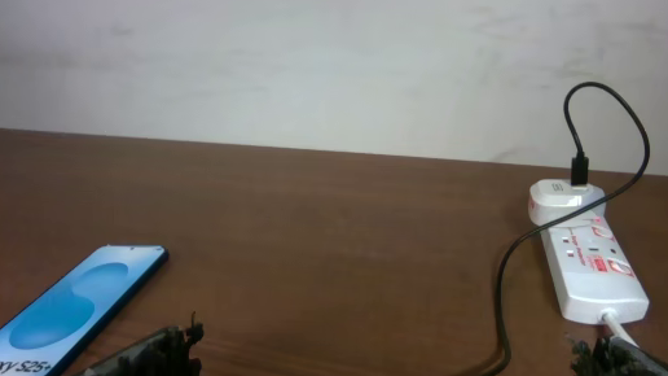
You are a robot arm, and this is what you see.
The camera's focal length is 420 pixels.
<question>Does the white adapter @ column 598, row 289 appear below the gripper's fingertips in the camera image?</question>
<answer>No.</answer>
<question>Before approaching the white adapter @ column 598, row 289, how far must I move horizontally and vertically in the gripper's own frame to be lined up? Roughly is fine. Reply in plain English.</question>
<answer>It's 0.17 m right and 0.14 m down.</answer>
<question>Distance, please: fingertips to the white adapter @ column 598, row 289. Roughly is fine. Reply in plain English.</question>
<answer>Roughly 0.30 m.</answer>
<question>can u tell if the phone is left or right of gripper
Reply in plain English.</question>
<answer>Left, judging by the image.</answer>
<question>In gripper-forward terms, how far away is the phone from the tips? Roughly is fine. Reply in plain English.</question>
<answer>That'd be 0.17 m.</answer>
